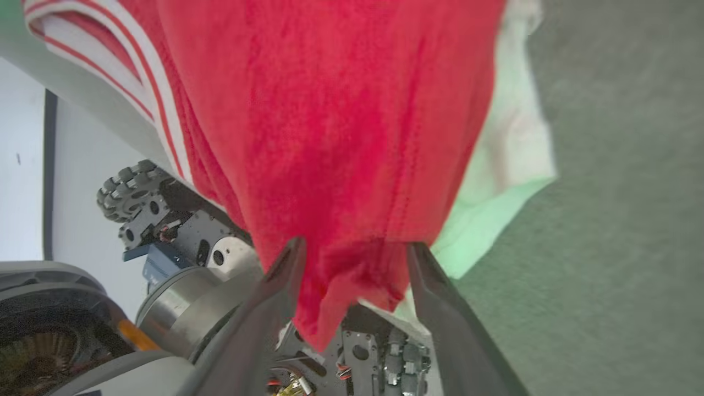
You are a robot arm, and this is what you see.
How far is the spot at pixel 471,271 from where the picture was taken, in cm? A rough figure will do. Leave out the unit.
12
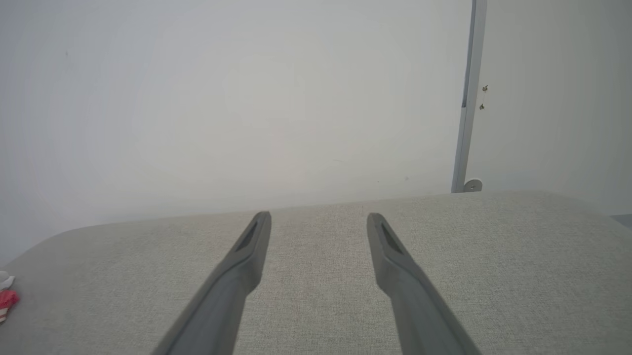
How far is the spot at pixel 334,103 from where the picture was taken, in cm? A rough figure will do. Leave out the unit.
49
